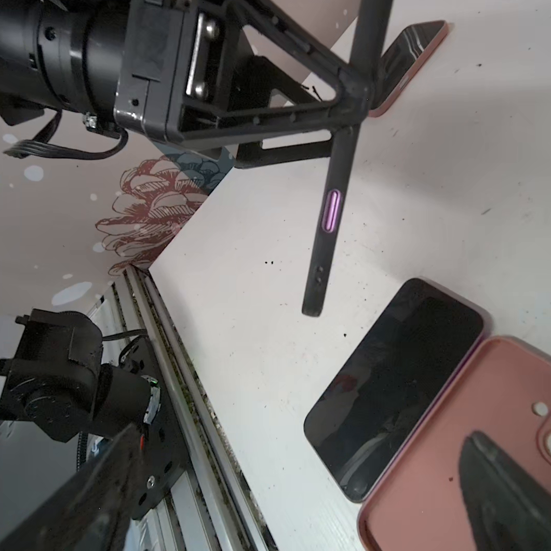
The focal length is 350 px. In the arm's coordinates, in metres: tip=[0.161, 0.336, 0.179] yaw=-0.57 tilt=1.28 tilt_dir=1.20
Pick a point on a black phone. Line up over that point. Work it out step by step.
Black phone: at (428, 328)
Where the gripper would land: (463, 524)
Error right in the image ≈ 0.012 m, after correcting for the viewing angle (in raw pixels, the point is left of the landing spot)
Error up in the image ≈ 0.107 m
Image right, in the arm's axes = (cos(yaw), sin(yaw)) = (cos(-0.57), sin(-0.57)) = (0.842, -0.540)
Image up, in the arm's axes = (-sin(yaw), cos(yaw)) = (0.540, 0.842)
Move = error right × image right + error up × image up = 0.012 × (0.842, -0.540) + 0.107 × (0.540, 0.842) = (0.068, 0.084) m
Goal = tip + move = (0.161, 0.336) + (0.068, 0.084) = (0.229, 0.420) m
Distance to move = √(0.068² + 0.084²) = 0.108 m
Lined up already (within 0.02 m)? 0.108 ≥ 0.02, so no
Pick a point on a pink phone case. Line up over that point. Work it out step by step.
Pink phone case: at (414, 530)
Where the gripper would land: (463, 524)
Error right in the image ≈ -0.028 m
Error up in the image ≈ 0.000 m
Image right, in the arm's axes = (cos(yaw), sin(yaw)) = (cos(-0.57), sin(-0.57)) = (0.842, -0.540)
Image up, in the arm's axes = (-sin(yaw), cos(yaw)) = (0.540, 0.842)
Move = error right × image right + error up × image up = -0.028 × (0.842, -0.540) + 0.000 × (0.540, 0.842) = (-0.024, 0.015) m
Goal = tip + move = (0.161, 0.336) + (-0.024, 0.015) = (0.137, 0.351) m
Distance to move = √((-0.024)² + 0.015²) = 0.028 m
Lined up already (within 0.02 m)? 0.028 ≥ 0.02, so no
